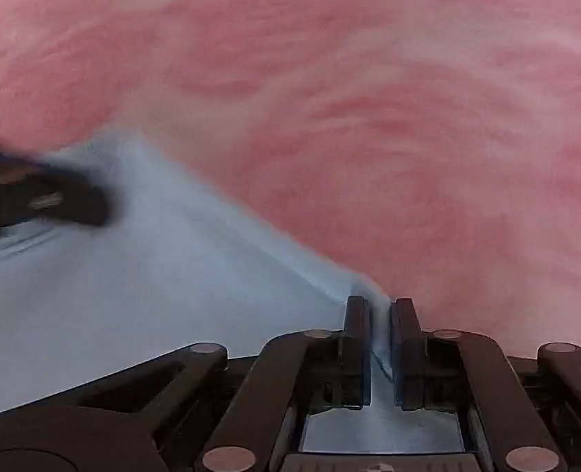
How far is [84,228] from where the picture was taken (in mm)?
177

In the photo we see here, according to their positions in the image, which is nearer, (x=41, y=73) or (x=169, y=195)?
(x=169, y=195)

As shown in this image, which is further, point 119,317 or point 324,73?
point 324,73

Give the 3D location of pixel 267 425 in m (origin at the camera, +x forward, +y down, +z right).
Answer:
(0.068, 0.026, -0.004)

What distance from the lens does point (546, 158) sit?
16.4cm

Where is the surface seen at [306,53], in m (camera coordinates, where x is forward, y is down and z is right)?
(0.219, -0.081, 0.006)

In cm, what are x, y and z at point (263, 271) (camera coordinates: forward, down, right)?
(15.3, 1.1, -0.8)

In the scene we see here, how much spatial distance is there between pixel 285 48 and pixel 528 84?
0.109 meters

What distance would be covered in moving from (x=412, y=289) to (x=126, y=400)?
0.320 ft

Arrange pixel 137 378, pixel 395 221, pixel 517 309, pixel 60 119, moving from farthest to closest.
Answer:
pixel 60 119
pixel 395 221
pixel 517 309
pixel 137 378

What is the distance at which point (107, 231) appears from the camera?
0.577 ft

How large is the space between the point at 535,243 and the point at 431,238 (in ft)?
0.111

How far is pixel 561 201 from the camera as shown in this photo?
0.504ft

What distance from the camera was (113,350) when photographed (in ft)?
0.496

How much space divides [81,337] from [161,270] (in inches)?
1.39

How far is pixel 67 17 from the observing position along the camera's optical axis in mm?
293

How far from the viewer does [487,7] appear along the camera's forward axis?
0.695 feet

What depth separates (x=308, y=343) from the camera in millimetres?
96

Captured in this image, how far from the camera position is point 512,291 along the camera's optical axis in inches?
5.64

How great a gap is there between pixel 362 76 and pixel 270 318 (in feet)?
0.367

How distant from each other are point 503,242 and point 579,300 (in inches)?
1.21

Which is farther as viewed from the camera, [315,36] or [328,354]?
[315,36]

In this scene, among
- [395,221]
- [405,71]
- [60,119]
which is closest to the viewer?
[395,221]
